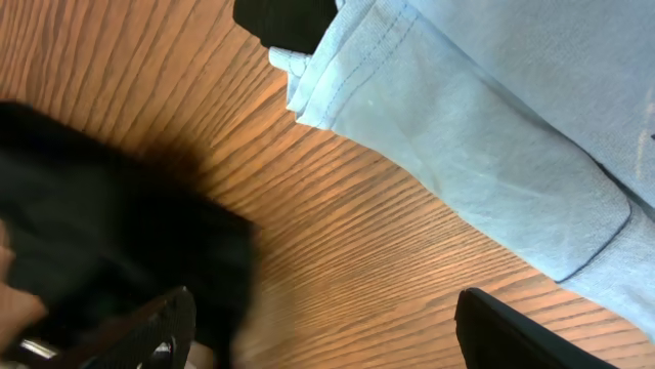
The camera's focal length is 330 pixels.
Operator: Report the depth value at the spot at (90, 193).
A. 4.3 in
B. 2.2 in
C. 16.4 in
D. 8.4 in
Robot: D.
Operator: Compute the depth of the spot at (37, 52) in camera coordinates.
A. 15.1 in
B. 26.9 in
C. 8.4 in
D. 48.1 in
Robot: C.
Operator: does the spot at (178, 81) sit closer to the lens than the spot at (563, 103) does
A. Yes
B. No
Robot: B.
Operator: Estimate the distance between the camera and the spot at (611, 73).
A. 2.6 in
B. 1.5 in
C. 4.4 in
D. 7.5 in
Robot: C.
